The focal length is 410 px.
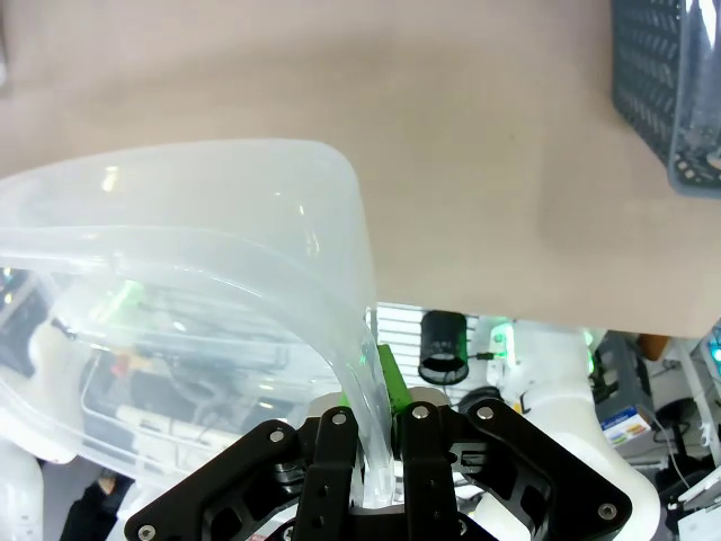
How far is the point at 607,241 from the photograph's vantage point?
36.8cm

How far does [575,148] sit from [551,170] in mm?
31

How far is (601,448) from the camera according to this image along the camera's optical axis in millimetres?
423

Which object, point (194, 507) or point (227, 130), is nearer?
point (194, 507)

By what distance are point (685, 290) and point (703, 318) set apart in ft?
0.257

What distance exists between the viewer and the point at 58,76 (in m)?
0.318

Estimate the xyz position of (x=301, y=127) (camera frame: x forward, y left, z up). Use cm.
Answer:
(34.3, 5.3, 13.4)

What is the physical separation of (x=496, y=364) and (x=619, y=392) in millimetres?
1156

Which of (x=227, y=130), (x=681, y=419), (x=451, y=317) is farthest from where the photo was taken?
(x=681, y=419)

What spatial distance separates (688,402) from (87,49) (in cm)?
294.6

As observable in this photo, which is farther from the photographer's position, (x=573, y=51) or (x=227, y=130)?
(x=227, y=130)

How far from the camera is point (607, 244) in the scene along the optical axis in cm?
37.0

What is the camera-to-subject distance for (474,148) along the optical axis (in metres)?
0.333

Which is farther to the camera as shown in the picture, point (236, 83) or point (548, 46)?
point (236, 83)

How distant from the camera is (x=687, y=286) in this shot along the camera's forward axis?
38.3cm

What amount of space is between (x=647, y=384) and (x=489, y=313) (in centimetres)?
152.0

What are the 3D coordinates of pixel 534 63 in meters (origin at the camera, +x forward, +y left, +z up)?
(0.274, -0.139, 0.172)

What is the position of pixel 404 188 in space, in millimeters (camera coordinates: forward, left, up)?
(369, -41, 84)

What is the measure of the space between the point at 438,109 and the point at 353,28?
0.097 metres

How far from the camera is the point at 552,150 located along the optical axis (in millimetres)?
320

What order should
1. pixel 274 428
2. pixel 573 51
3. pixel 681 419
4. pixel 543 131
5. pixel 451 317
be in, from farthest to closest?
pixel 681 419
pixel 451 317
pixel 543 131
pixel 573 51
pixel 274 428

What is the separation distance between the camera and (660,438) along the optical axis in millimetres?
2060

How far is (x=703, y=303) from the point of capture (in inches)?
15.47
